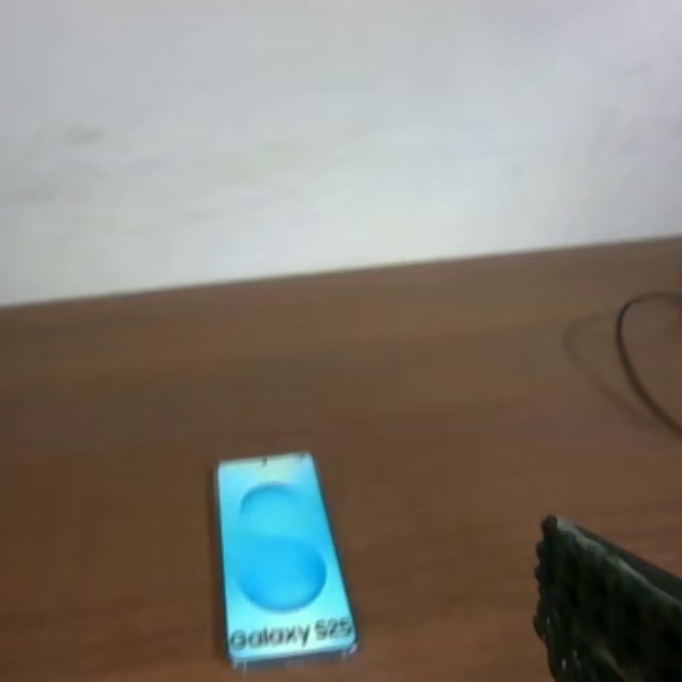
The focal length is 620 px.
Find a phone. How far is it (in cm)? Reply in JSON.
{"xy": [288, 622], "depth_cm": 32.4}
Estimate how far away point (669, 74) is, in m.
0.636
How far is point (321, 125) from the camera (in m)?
0.608
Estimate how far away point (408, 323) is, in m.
0.593
